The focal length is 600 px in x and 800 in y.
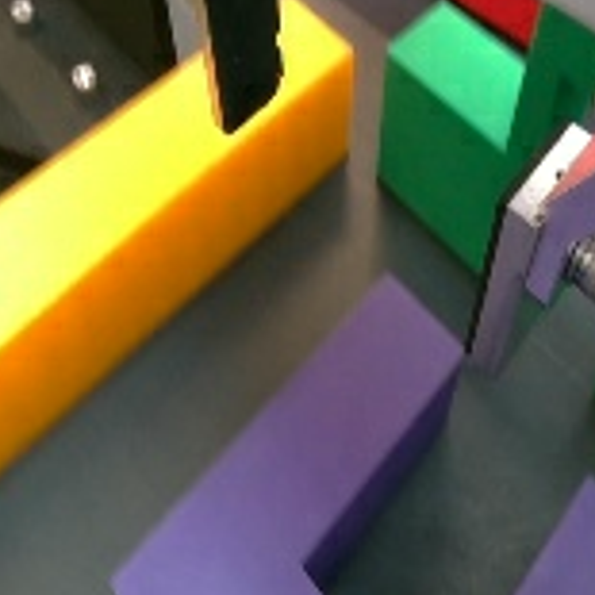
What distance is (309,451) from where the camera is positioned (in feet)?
0.511

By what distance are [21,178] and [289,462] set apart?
156 mm

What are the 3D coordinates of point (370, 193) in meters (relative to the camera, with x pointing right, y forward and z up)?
(0.029, 0.236, 0.030)

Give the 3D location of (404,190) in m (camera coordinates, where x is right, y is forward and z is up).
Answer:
(0.041, 0.228, 0.031)

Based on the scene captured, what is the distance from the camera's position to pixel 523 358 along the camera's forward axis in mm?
199

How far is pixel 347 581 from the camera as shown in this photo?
0.170 m

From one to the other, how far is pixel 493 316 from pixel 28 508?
14.4 cm

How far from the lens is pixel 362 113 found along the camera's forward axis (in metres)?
0.257

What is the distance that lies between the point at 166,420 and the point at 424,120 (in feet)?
0.374

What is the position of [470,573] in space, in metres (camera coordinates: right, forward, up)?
(0.050, 0.169, -0.060)

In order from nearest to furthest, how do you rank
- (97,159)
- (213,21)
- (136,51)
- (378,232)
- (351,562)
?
(213,21), (351,562), (97,159), (378,232), (136,51)

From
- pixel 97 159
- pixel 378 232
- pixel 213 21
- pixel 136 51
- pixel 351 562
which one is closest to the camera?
pixel 213 21

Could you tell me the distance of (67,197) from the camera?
0.621 feet

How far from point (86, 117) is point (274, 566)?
17.1cm

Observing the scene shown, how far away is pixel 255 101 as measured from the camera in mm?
160

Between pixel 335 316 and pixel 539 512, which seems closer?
pixel 539 512

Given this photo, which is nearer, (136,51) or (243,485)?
(243,485)

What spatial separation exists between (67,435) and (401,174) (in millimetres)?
136

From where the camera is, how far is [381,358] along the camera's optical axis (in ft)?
0.549

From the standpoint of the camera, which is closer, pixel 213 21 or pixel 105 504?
pixel 213 21

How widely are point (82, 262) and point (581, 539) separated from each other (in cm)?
14.7

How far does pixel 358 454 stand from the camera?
155mm

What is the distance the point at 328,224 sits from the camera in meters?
0.230
